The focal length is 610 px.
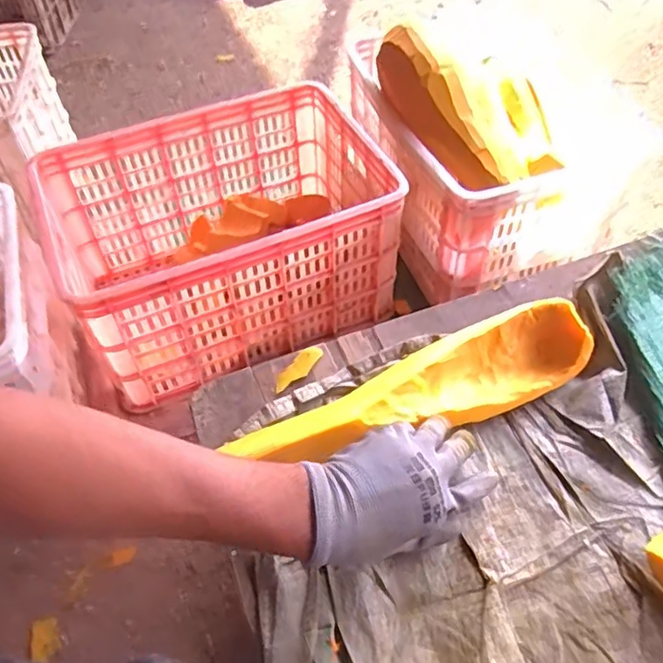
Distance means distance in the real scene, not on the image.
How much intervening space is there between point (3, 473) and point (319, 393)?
0.967 feet

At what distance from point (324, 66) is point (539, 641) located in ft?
5.022

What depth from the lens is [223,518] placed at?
1.235 feet

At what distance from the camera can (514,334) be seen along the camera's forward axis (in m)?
0.572

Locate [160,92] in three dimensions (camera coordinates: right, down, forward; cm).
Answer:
(-45.1, -63.1, 160.2)

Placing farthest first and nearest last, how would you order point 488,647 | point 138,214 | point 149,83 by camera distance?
point 149,83 > point 138,214 > point 488,647

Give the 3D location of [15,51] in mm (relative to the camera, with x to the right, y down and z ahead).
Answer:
(-621, -550, 1192)

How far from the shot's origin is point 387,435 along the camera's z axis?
0.450m

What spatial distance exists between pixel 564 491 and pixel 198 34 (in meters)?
1.613

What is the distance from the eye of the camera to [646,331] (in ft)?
1.854

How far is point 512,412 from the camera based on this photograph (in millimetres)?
548

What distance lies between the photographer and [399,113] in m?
1.000

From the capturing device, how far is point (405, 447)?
0.440 meters

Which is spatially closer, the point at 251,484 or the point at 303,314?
the point at 251,484

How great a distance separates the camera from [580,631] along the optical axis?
0.435 m

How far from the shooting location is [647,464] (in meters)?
0.509

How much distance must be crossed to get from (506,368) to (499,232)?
0.422 meters

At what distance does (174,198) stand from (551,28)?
4.348 ft

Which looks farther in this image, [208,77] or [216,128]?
[208,77]

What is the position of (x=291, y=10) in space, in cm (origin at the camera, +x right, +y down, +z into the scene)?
(-11.8, -95.1, 179.6)

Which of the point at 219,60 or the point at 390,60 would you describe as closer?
the point at 390,60

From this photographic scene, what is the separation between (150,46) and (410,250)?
107.3 centimetres

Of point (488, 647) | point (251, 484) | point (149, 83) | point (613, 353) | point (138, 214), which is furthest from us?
point (149, 83)
